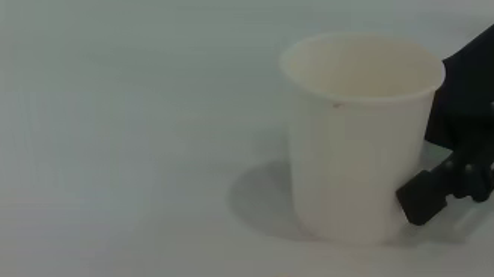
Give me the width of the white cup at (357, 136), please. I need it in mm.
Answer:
It's about 59 millimeters across.
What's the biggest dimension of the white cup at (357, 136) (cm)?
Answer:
Approximately 10 centimeters.
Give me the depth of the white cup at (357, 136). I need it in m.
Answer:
It's 0.39 meters away.
